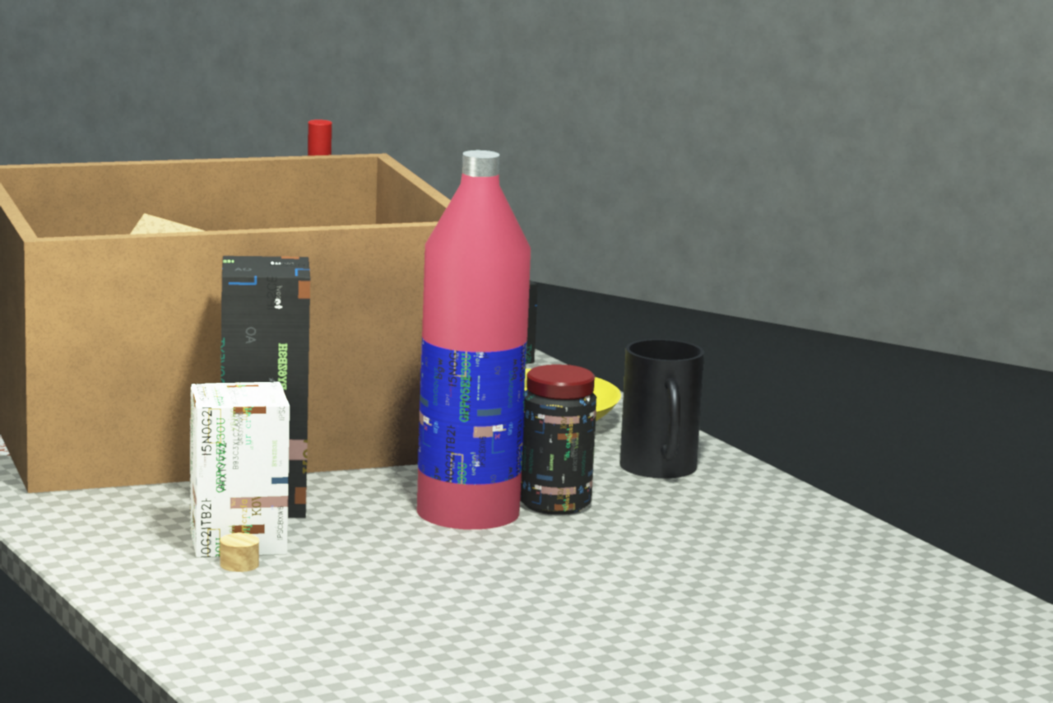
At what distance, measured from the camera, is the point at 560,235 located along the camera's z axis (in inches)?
223.15

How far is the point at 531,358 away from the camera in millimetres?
2610

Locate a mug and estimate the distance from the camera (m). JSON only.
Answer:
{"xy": [661, 408], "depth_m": 2.262}

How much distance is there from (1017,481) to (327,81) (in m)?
2.08

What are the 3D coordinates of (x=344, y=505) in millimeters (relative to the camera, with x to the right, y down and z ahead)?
(-156, 132, 2178)

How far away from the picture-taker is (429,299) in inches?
82.69

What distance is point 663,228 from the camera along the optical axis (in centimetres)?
554.3

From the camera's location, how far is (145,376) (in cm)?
217.9

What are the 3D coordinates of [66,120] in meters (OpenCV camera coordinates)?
(-1.129, -0.566, 6.249)

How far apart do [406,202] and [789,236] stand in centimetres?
307.0

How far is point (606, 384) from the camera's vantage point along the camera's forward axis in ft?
8.04

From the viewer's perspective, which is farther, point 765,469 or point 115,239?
point 765,469

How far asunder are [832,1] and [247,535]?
134.86 inches

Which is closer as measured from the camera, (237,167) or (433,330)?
(433,330)

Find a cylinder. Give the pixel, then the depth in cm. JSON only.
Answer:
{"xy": [239, 552], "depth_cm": 201.4}

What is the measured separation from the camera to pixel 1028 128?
5105 millimetres

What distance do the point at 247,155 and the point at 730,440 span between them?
1810 mm

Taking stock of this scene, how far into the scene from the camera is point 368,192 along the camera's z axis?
2505 mm

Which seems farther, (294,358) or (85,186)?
(85,186)
